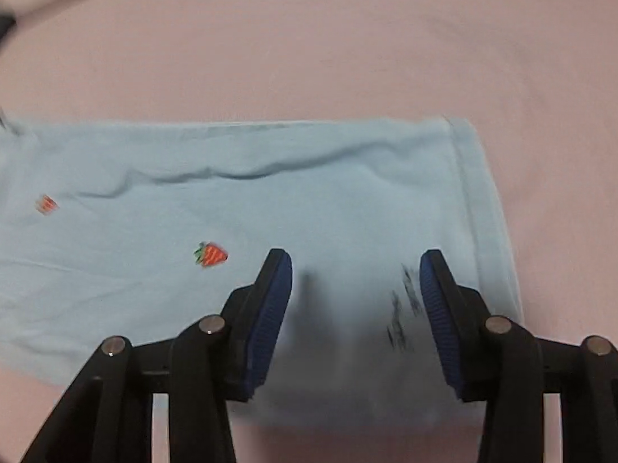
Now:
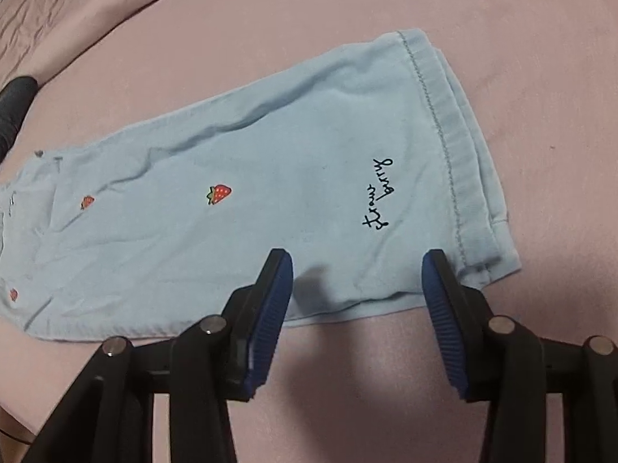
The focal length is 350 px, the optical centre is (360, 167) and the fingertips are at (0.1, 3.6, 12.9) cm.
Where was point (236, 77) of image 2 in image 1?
[241, 103]
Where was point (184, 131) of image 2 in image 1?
[173, 159]
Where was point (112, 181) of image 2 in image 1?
[79, 191]
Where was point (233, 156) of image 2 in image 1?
[232, 213]
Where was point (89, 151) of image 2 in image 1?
[55, 140]
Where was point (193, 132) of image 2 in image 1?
[184, 167]
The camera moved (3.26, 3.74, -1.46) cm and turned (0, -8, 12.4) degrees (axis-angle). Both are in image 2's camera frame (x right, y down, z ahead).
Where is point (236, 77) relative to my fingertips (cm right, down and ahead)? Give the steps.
In image 1: (241, 103)
Lens distortion: too large to triangulate
Depth by eye ~ 22.1 cm
Right of the camera ~ -8.4 cm
Down from the camera ~ -6.1 cm
Offset = (right, down, depth) - fingertips = (-8.4, -6.1, 22.1) - (0.1, 3.6, 12.9) = (-8.5, -9.7, 9.2) cm
Would the fingertips close on that exact spot? no
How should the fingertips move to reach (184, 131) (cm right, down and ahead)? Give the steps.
In image 1: (173, 159)
Lens distortion: too large to triangulate
Depth by eye ~ 19.9 cm
Right of the camera ~ -11.1 cm
Down from the camera ~ -2.3 cm
Offset = (right, down, depth) - fingertips = (-11.1, -2.3, 19.9) - (0.1, 3.6, 12.9) = (-11.2, -5.9, 7.0) cm
Would the fingertips close on that exact spot? no
